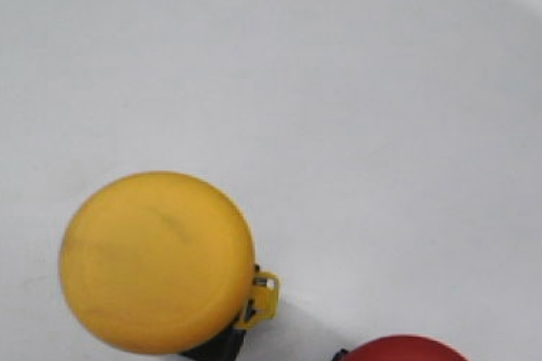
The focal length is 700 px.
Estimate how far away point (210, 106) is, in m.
0.230
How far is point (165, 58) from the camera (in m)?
0.232
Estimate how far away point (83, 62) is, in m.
0.228
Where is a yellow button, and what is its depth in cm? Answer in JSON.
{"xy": [157, 255], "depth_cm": 14.1}
